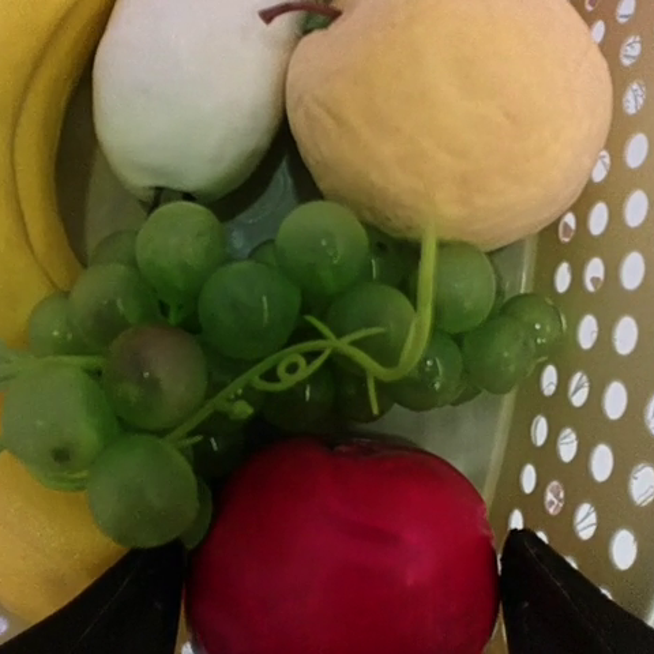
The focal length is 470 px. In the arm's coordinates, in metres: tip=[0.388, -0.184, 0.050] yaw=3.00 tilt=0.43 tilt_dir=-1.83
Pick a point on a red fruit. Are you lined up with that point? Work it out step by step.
Red fruit: pixel (349, 548)
Spot straight below the gripper: (341, 555)
Error right in the image ≈ 0.000 m
Error up in the image ≈ 0.012 m
Image right, in the arm's axes = (cos(yaw), sin(yaw)) = (cos(3.00), sin(3.00)) = (-0.990, 0.141)
Image up, in the arm's axes = (-sin(yaw), cos(yaw)) = (-0.141, -0.990)
Move = error right × image right + error up × image up = 0.000 × (-0.990, 0.141) + 0.012 × (-0.141, -0.990) = (-0.002, -0.012) m
Goal = tip + move = (0.388, -0.184) + (-0.002, -0.012) = (0.386, -0.196) m
Length of the move = √((-0.002)² + (-0.012)²) = 0.012 m
Lined up (within 0.02 m)? 0.012 < 0.02, so yes
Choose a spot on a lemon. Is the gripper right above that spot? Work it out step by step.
Lemon: pixel (25, 538)
Spot straight below the gripper: (341, 555)
Error right in the image ≈ -0.071 m
Error up in the image ≈ 0.004 m
Image right, in the arm's axes = (cos(yaw), sin(yaw)) = (cos(3.00), sin(3.00)) = (-0.990, 0.141)
Image up, in the arm's axes = (-sin(yaw), cos(yaw)) = (-0.141, -0.990)
Move = error right × image right + error up × image up = -0.071 × (-0.990, 0.141) + 0.004 × (-0.141, -0.990) = (0.070, -0.014) m
Goal = tip + move = (0.388, -0.184) + (0.070, -0.014) = (0.458, -0.198) m
Length of the move = √(0.070² + (-0.014)²) = 0.071 m
Lined up (within 0.02 m)? 0.071 ≥ 0.02, so no
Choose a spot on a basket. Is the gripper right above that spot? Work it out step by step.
Basket: pixel (597, 457)
Spot straight below the gripper: (341, 555)
Error right in the image ≈ 0.060 m
Error up in the image ≈ 0.020 m
Image right, in the arm's axes = (cos(yaw), sin(yaw)) = (cos(3.00), sin(3.00)) = (-0.990, 0.141)
Image up, in the arm's axes = (-sin(yaw), cos(yaw)) = (-0.141, -0.990)
Move = error right × image right + error up × image up = 0.060 × (-0.990, 0.141) + 0.020 × (-0.141, -0.990) = (-0.062, -0.011) m
Goal = tip + move = (0.388, -0.184) + (-0.062, -0.011) = (0.326, -0.195) m
Length of the move = √((-0.062)² + (-0.011)²) = 0.063 m
Lined up (within 0.02 m)? 0.063 ≥ 0.02, so no
